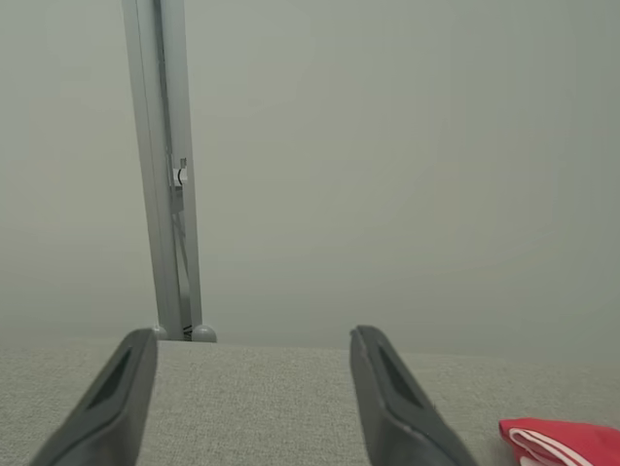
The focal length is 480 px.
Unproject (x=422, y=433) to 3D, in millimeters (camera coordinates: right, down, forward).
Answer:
(18, 32, 76)

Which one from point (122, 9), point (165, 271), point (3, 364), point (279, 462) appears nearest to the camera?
point (279, 462)

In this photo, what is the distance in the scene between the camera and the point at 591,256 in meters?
0.681

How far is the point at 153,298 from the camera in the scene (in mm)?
716

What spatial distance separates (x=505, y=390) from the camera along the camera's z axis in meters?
0.393

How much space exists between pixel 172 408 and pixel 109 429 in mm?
275

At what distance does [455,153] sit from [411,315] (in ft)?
0.753

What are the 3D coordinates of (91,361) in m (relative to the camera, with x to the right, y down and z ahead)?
(-0.193, 0.112, 0.394)

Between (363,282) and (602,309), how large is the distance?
325mm

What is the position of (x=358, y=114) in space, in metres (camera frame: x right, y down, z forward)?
(0.058, -0.147, 0.645)

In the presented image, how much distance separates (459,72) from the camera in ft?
2.064

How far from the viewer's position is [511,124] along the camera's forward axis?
2.104 feet

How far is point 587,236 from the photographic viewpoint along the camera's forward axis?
26.53 inches

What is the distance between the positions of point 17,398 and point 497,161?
0.598 metres

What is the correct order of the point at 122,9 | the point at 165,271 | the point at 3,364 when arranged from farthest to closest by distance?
the point at 165,271 > the point at 122,9 > the point at 3,364

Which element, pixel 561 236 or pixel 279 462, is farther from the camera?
pixel 561 236

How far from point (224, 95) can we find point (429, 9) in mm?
262

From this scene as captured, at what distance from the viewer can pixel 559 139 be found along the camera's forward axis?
644mm

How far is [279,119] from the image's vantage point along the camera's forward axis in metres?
0.650

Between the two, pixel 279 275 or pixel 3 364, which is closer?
pixel 3 364

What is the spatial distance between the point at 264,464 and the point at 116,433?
230 millimetres

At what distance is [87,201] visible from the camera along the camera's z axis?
677 millimetres
